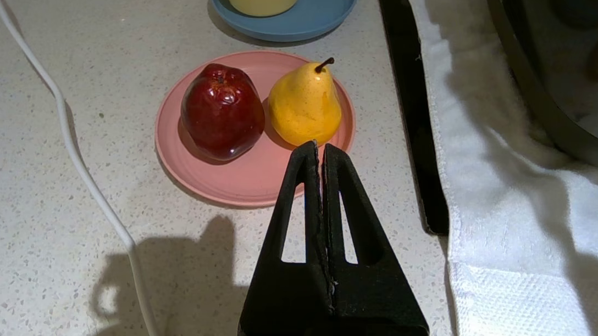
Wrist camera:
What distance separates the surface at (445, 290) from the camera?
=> 30.2 cm
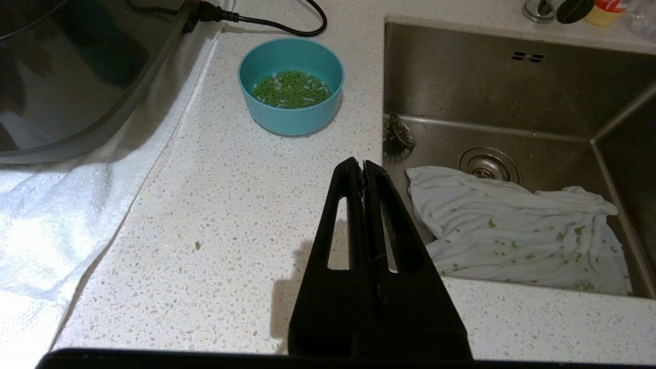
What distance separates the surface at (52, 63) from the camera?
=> 21.4 cm
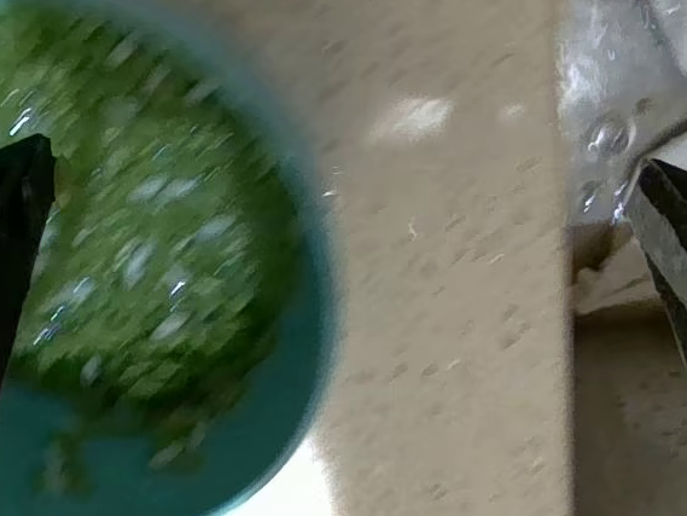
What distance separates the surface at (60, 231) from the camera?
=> 16.5 cm
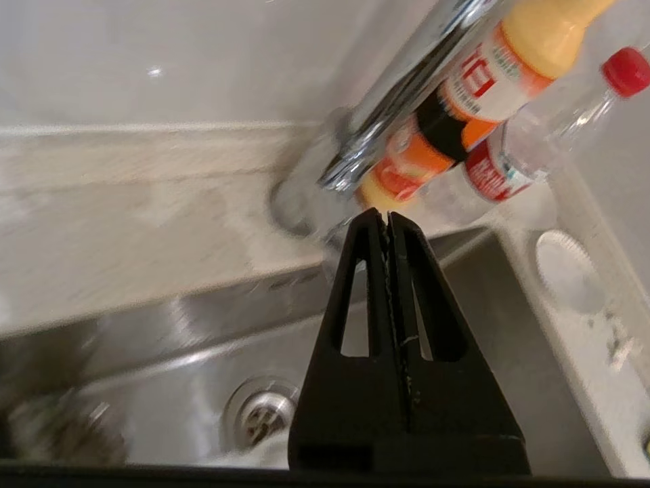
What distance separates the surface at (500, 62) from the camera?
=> 27.7 cm
